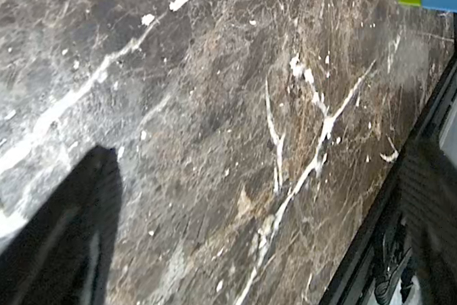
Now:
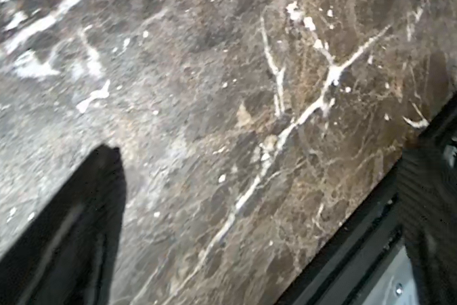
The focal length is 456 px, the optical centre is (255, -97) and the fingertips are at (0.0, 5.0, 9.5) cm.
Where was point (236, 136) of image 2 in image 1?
[236, 229]
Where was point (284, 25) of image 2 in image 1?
[286, 84]
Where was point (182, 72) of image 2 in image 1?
[183, 172]
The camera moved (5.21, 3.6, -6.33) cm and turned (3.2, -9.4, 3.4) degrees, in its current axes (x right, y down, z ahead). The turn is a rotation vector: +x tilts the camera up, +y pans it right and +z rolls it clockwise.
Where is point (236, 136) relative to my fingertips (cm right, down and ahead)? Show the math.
Same point in image 1: (236, 229)
Lens distortion: small
Without the rotation = (236, 229) rotated by (-3.2, 9.4, -3.4) degrees = (333, 271)
Disparity in y = 271 − 136 = 135 px
Pixels from centre = 271 − (-97) = 368 px
Depth = (focal length × move down − pixels from centre × move ahead) ÷ disparity = (456 × 3.6 − 368 × (-6.33)) ÷ 135 = (1641.6 − (-2329.44)) ÷ 135 = 3971.04 ÷ 135 = 29.4 cm
Right of the camera ≈ -1.2 cm
Down from the camera ≈ 14.1 cm
Offset = (right, down, depth) − fingertips = (-1.2, 14.1, 29.4) − (0.0, 5.0, 9.5) = (-1.2, 9.1, 19.9) cm
Is that point where the fingertips would close? no
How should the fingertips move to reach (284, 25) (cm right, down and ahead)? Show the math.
Same point in image 1: (286, 84)
Lens distortion: small
Without the rotation = (286, 84) rotated by (-3.2, 9.4, -3.4) degrees = (377, 115)
Disparity in x = 377 − 284 = 93 px
Pixels from centre = 377 − 255 = 122 px
Depth = (focal length × move right − pixels from centre × move ahead) ÷ disparity = (456 × 5.21 − 122 × (-6.33)) ÷ 93 = (2375.76 − (-772.26)) ÷ 93 = 3148.02 ÷ 93 = 33.8 cm
Right of the camera ≈ 2.2 cm
Down from the camera ≈ 8.5 cm
Offset = (right, down, depth) − fingertips = (2.2, 8.5, 33.8) − (0.0, 5.0, 9.5) = (2.2, 3.5, 24.3) cm
Is that point where the fingertips would close? no
